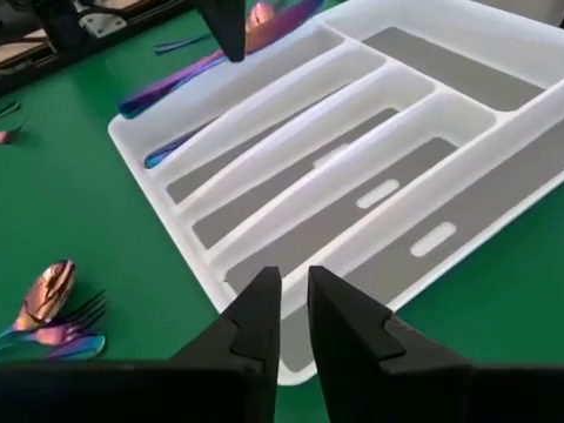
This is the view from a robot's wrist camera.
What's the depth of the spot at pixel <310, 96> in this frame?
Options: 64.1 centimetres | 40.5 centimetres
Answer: 40.5 centimetres
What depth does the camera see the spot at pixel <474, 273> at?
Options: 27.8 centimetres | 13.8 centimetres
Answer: 27.8 centimetres
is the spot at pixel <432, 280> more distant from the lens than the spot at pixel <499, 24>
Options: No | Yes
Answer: No
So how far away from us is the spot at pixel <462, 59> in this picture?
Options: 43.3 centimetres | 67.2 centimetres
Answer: 43.3 centimetres
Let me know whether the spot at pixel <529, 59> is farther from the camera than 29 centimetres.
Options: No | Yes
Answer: Yes
